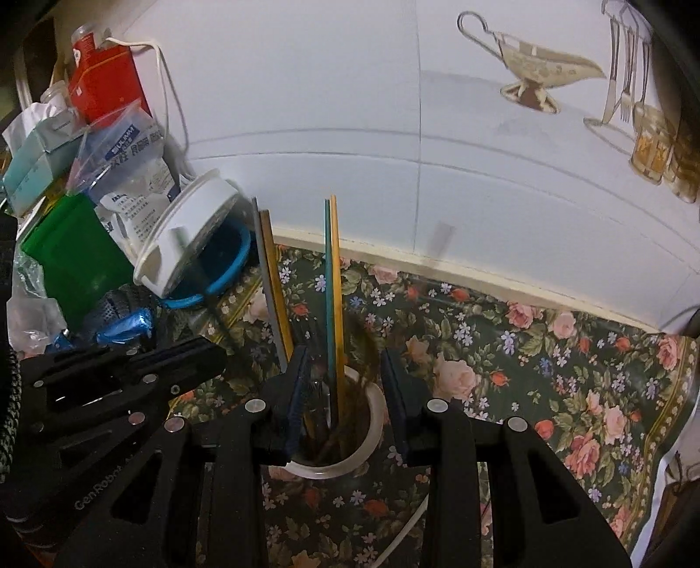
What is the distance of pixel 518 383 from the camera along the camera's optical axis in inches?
9.88

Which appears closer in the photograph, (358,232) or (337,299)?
(337,299)

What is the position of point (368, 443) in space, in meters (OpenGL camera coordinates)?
(0.018, -0.107, -0.164)

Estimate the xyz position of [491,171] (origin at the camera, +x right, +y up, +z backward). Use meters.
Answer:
(0.143, 0.113, -0.212)

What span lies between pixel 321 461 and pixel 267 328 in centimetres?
18.9

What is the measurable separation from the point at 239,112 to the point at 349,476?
42.8 centimetres

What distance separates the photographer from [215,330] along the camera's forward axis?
0.348 m

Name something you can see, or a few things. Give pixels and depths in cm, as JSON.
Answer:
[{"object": "flowered tabletop", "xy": [547, 363], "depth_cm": 25.7}, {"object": "white ceramic cup", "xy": [337, 441], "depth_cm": 20.4}, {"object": "coloured chopsticks", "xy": [333, 280], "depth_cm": 17.7}]

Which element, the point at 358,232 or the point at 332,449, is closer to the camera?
the point at 332,449

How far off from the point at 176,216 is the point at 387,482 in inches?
13.86

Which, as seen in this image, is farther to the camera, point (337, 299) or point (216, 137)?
point (216, 137)

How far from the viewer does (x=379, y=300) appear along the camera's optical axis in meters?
0.351

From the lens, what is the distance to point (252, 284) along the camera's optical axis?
384 millimetres

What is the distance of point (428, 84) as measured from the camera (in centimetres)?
17.5

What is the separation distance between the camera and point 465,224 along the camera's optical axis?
271mm

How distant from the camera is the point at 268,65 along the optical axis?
0.668ft

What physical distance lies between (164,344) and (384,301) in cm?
30.7

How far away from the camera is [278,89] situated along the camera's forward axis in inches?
8.92
